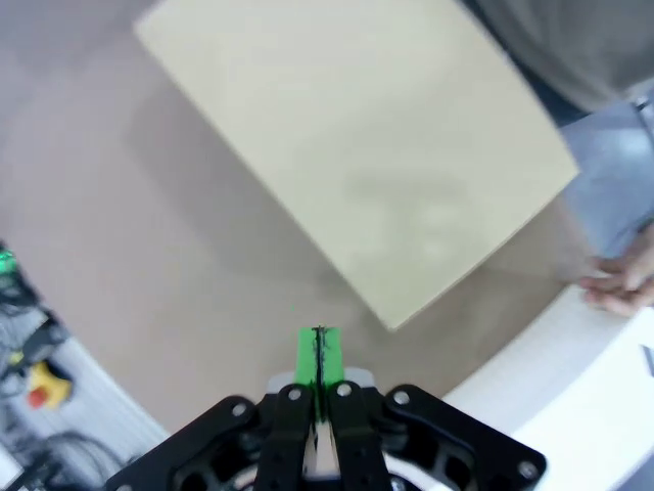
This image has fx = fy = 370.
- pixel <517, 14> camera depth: 0.363 metres
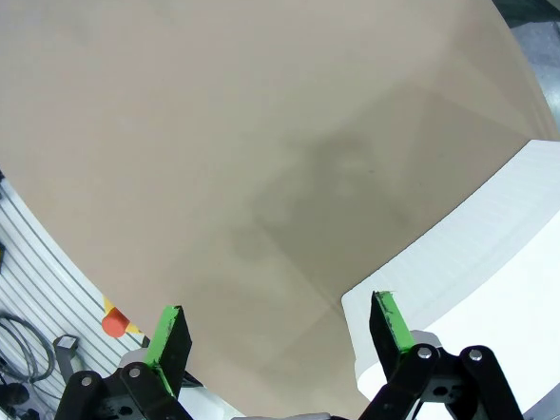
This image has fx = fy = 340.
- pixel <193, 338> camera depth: 0.394 metres
